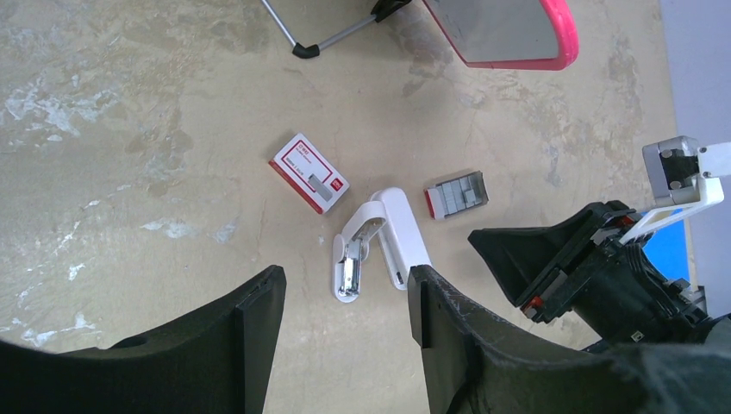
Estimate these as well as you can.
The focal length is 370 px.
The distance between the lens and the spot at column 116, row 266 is 28.2 cm.
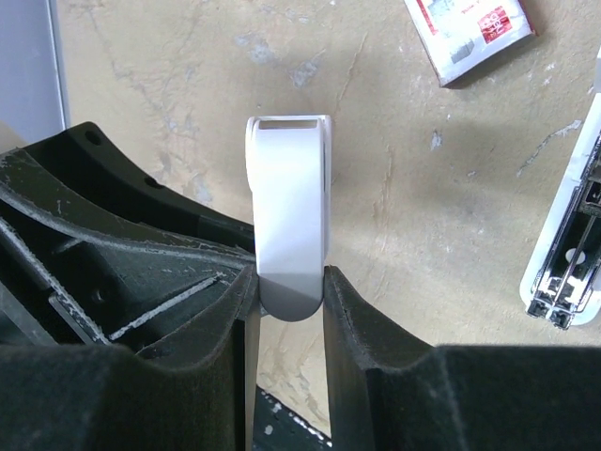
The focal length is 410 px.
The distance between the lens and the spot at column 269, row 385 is 33.0 cm.
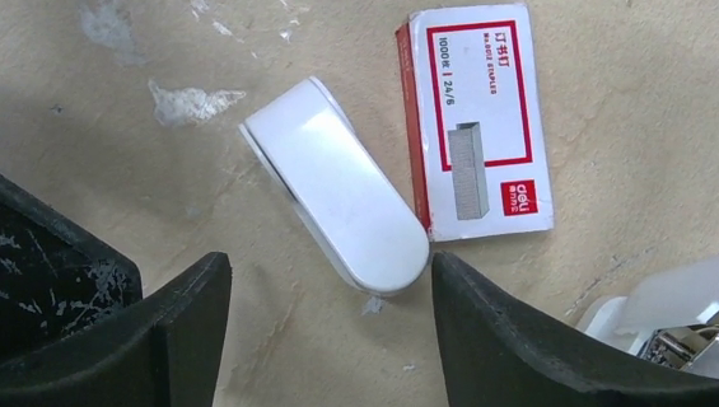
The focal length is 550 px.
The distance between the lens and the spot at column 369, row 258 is 13.7 cm.
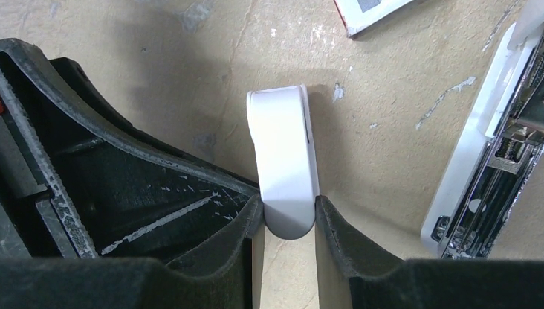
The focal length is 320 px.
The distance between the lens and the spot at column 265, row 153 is 13.1 cm.
